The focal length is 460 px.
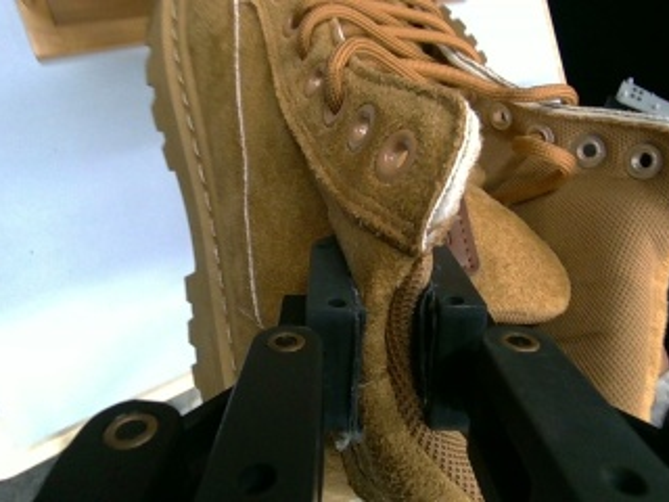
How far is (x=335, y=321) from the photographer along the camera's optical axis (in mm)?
80

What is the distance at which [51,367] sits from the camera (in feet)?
1.174

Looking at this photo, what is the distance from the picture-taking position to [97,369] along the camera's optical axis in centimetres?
37.2

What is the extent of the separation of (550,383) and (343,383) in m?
0.035

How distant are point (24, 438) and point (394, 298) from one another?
38.9cm

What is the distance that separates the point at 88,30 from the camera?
0.360m

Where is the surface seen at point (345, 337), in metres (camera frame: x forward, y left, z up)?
(0.081, -0.002, -0.015)

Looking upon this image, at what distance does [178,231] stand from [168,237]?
0.010 metres

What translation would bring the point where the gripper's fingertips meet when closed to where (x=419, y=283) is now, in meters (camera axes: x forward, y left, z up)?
(-0.027, -0.006, 0.001)

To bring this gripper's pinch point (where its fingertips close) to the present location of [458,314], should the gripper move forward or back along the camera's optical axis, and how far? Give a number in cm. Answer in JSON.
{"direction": "back", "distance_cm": 3.5}

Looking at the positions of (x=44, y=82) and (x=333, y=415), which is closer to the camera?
(x=333, y=415)

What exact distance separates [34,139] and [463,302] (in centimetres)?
38.6

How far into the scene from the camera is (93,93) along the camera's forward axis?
36.9 centimetres

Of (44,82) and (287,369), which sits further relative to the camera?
(44,82)

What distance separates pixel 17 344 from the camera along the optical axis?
13.70 inches

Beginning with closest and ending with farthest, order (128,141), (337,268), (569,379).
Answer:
(569,379) < (337,268) < (128,141)

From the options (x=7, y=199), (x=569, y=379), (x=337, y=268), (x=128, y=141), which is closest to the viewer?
(x=569, y=379)

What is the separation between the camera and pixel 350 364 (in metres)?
0.082

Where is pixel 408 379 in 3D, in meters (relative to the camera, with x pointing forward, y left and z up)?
(0.087, -0.014, -0.025)

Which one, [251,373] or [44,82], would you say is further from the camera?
[44,82]

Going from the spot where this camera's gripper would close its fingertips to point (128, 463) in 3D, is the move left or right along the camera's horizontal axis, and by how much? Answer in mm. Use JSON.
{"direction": "left", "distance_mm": 35}

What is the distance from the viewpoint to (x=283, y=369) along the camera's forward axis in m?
0.067

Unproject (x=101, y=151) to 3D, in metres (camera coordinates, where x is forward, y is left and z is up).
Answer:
(0.373, 0.192, 0.082)

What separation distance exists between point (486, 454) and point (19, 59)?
1.385ft

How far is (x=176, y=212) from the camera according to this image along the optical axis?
400 millimetres

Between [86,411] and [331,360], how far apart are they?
0.367 meters

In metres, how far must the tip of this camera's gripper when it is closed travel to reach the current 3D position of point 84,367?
0.344
